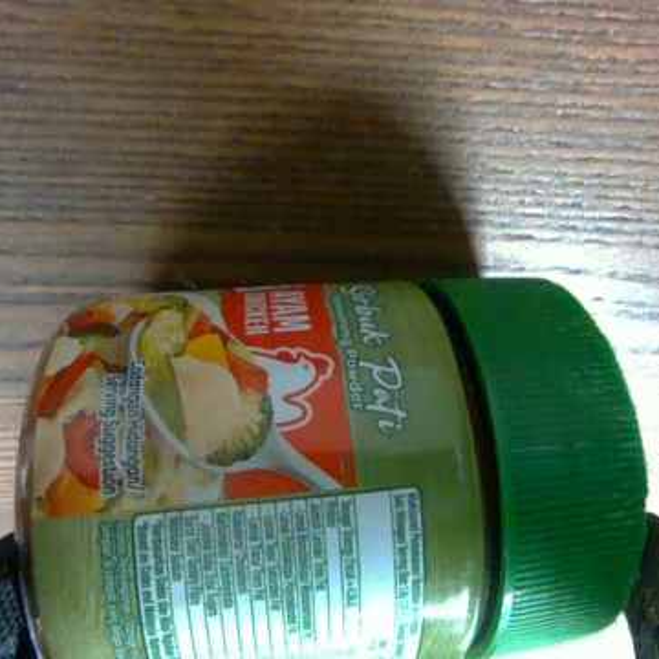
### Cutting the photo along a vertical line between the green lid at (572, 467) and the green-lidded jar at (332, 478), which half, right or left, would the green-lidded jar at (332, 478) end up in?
left

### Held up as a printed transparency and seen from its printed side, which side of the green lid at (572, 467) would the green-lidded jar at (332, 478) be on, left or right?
left

